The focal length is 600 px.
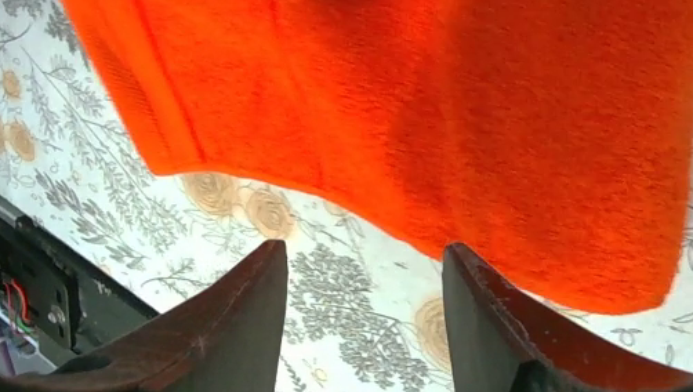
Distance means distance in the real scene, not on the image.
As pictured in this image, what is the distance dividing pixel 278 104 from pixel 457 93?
8.2 cm

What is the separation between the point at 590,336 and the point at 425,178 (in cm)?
12.2

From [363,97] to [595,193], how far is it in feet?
0.269

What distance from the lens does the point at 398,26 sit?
0.195 metres

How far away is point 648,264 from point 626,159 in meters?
0.032

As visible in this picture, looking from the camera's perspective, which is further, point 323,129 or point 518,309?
point 323,129

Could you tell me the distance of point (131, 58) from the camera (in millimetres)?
263

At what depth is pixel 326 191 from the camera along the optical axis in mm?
249

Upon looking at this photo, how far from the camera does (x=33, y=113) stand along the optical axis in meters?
0.386

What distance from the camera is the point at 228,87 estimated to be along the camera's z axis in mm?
254

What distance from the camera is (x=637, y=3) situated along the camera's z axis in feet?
0.496

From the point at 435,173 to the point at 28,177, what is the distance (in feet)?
1.087

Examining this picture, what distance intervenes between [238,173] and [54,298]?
0.803 ft

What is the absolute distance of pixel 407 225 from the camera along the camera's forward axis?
8.59 inches

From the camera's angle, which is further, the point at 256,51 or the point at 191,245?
the point at 191,245

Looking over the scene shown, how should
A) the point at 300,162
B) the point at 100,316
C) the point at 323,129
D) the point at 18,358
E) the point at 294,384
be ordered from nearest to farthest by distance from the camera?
the point at 323,129 < the point at 300,162 < the point at 294,384 < the point at 100,316 < the point at 18,358

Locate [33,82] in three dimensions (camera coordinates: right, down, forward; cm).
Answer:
(-19.3, -7.1, 37.3)

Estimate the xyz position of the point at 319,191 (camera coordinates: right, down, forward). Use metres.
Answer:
(-0.011, -0.002, 0.253)

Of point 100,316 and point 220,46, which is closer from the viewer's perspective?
point 220,46

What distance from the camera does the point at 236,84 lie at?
0.251 metres

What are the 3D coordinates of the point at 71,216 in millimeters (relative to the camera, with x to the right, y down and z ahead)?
(-183, 13, 405)

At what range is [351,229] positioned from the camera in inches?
10.63

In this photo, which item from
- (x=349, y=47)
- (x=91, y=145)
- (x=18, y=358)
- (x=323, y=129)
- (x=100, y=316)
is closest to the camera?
(x=349, y=47)
